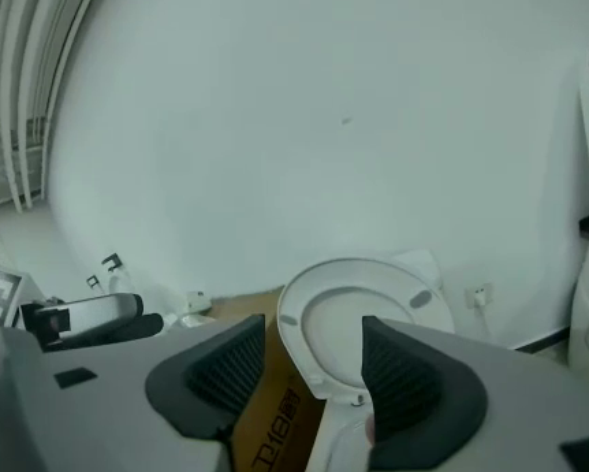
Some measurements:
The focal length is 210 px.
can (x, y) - not visible
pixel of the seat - (351,308)
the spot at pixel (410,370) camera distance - 6.9 cm
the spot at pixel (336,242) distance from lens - 59.0 cm
